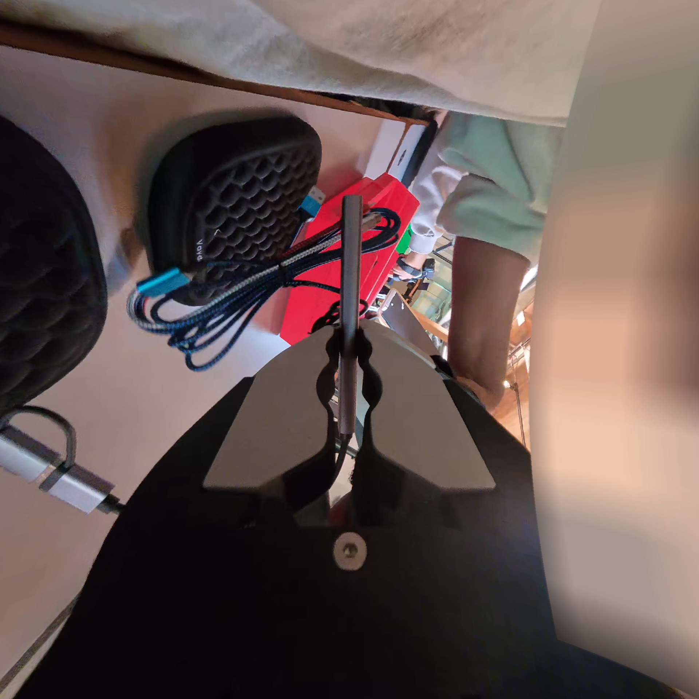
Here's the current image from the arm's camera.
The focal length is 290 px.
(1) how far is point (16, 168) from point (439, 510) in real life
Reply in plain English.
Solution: Approximately 6.4 inches.
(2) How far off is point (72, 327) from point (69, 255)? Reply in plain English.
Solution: 1.5 inches
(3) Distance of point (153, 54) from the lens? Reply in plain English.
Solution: The depth is 5.2 inches.
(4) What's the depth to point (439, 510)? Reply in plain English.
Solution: About 2.4 inches.
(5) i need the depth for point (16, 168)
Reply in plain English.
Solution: Its depth is about 3.8 inches.
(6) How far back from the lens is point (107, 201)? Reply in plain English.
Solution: 5.6 inches from the camera.
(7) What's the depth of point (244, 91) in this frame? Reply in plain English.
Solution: About 7.0 inches from the camera.
